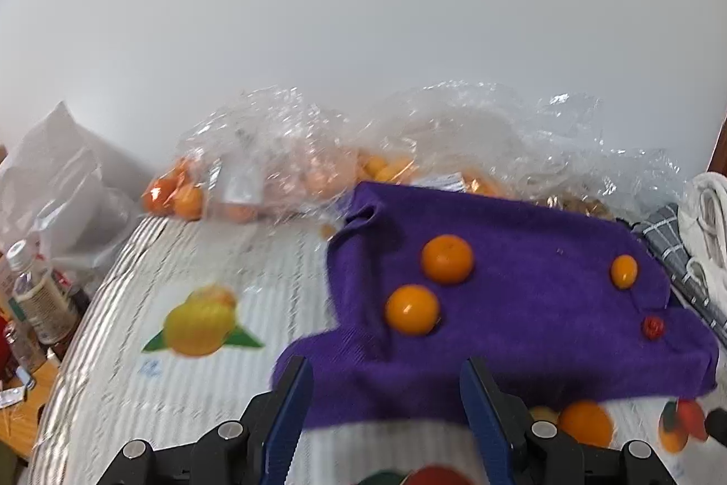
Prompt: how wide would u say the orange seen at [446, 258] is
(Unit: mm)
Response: 41mm.

